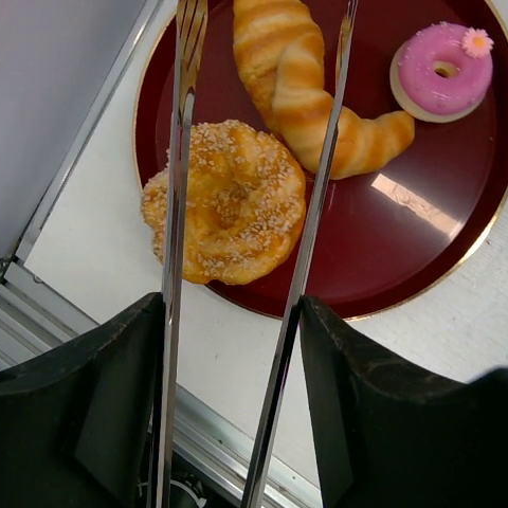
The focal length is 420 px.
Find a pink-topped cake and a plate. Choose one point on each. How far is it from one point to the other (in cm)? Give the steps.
Pink-topped cake: at (441, 68), depth ~ 29.0 cm
Plate: at (399, 224), depth ~ 33.8 cm
Difference across the image ~ 10.8 cm
Depth difference = 33.8 - 29.0 = 4.8 cm
Straight-line distance = sqrt(difference across the image**2 + depth difference**2) = sqrt(10.8**2 + 4.8**2) = 11.8 cm
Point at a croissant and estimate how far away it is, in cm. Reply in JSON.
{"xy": [277, 36], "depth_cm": 29.6}
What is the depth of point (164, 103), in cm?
36.6
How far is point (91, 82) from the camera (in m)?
0.403
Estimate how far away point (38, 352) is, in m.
0.432
